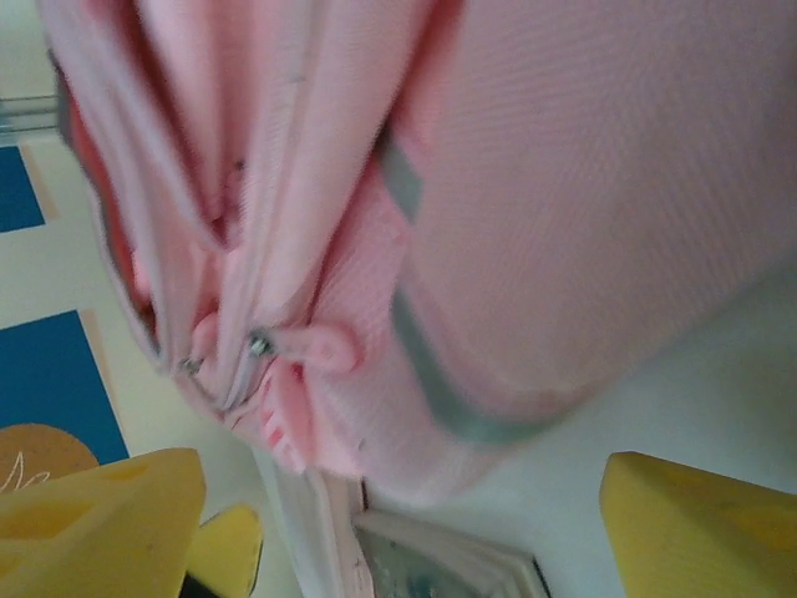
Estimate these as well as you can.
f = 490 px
Q1. Tell me the distance from the viewpoint to the book at (416,560). (in inches) Leave out the unit.
A1. 8.2

Q2. Need the left-right offset of the book at (416,560) wrt the fingertips. (in inches) Leave out the unit. Use signs: + is right.
A2. 0.3

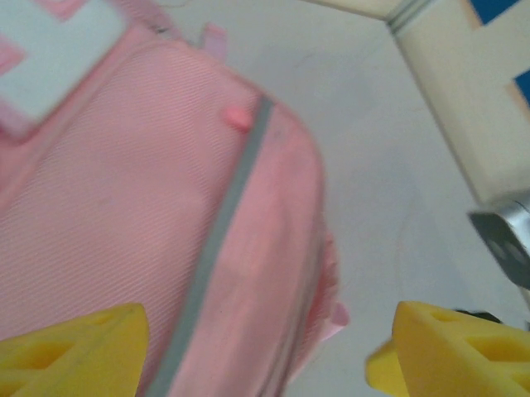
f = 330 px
Q3. Tell me the distance from the viewpoint to the pink strap at (214,35). (in inches) Leave out the unit.
A3. 15.4

Q4. Need the left-right offset of the bag at (162,184) wrt the fingertips. (in inches) Leave out the unit. Positive means right.
A4. -2.4

